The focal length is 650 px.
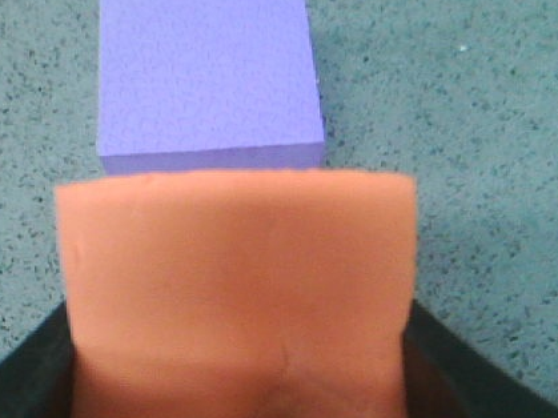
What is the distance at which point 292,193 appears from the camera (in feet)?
0.324

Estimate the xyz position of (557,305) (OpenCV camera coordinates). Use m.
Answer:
(0.089, 0.031, 0.219)

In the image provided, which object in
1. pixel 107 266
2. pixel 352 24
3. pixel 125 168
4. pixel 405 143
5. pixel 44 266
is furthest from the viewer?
pixel 352 24

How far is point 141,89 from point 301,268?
0.096 m

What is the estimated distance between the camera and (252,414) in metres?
0.099

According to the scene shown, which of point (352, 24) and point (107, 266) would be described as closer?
point (107, 266)

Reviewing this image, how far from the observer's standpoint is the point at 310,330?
0.100 meters

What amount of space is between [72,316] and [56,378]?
1.1 cm

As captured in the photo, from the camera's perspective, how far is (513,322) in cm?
21.6

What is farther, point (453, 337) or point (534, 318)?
point (534, 318)

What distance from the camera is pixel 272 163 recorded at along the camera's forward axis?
0.177 metres

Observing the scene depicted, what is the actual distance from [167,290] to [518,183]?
0.173 meters

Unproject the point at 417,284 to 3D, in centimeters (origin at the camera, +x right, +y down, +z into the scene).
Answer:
(4.5, 2.5, 21.9)

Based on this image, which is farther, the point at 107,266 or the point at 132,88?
the point at 132,88

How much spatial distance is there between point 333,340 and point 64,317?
4.3 cm

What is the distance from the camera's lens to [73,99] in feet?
0.794

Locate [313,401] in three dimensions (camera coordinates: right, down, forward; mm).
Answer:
(5, 29, 99)

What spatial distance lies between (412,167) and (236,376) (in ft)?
0.503

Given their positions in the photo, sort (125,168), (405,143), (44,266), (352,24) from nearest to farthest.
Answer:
1. (125,168)
2. (44,266)
3. (405,143)
4. (352,24)

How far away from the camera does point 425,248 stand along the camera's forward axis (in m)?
0.224

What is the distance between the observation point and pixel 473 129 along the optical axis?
24.3 cm

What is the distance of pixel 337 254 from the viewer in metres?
0.100

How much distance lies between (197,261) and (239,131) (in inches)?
3.13
